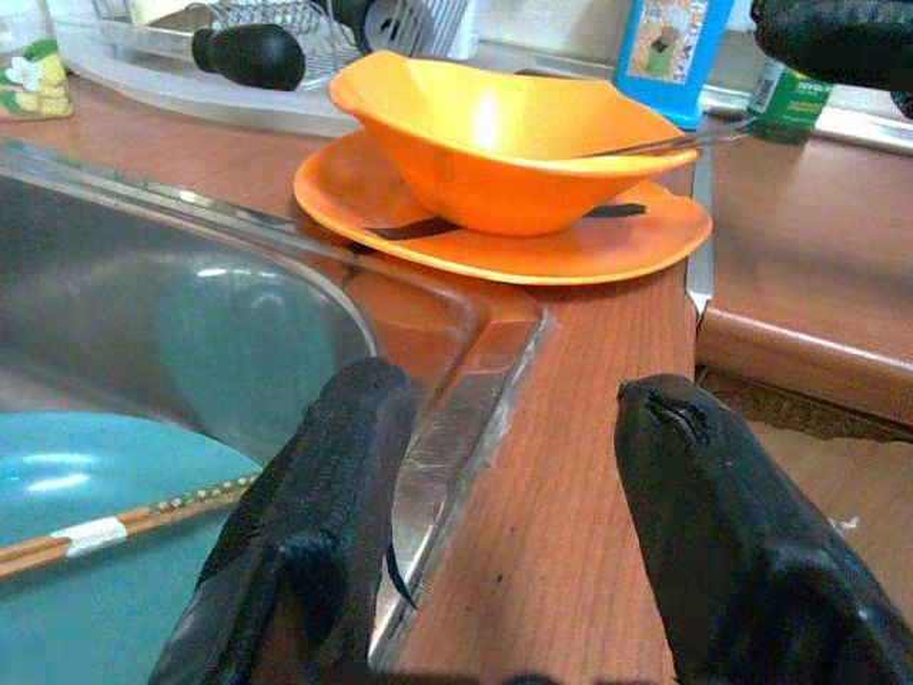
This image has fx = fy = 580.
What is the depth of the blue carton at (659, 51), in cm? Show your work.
Physical size ≈ 8.9 cm
Endpoints: (624, 42), (711, 65)
Size in pixels = √((711 − 624)² + (65 − 42)²) = 90 px
Depth = focal length × physical size / size in pixels = 580 × 8.9 / 90 = 57.4 cm
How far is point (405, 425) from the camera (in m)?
0.098
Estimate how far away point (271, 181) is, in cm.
33.2
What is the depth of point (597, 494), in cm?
17.9
